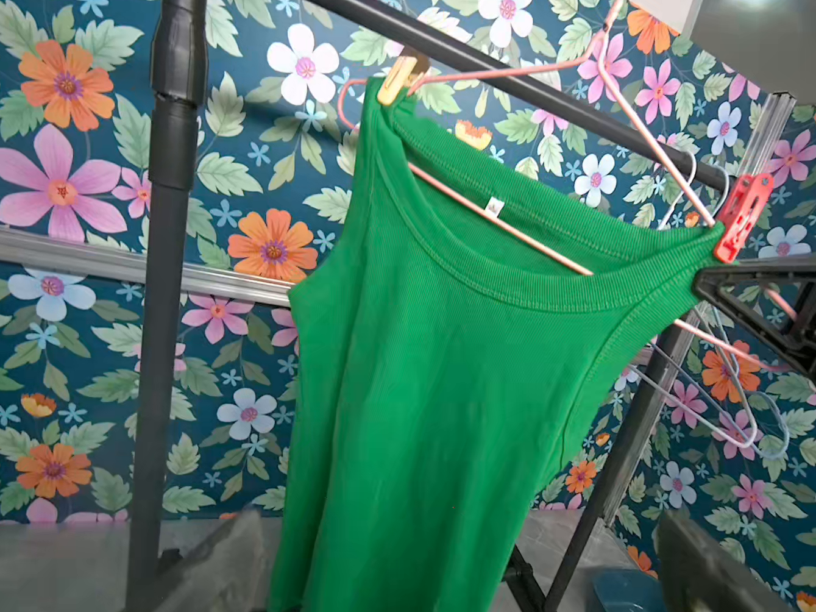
Does the peach clothespin at pixel (401,76) appear on the left or right relative to the tool tip?
left
left/right distance from the fingertips to the red clothespin at pixel (739,219)
Report lengths in cm.
right 17.1
Estimate depth: the peach clothespin at pixel (401,76). Report lengths in cm. Number only.
31.5
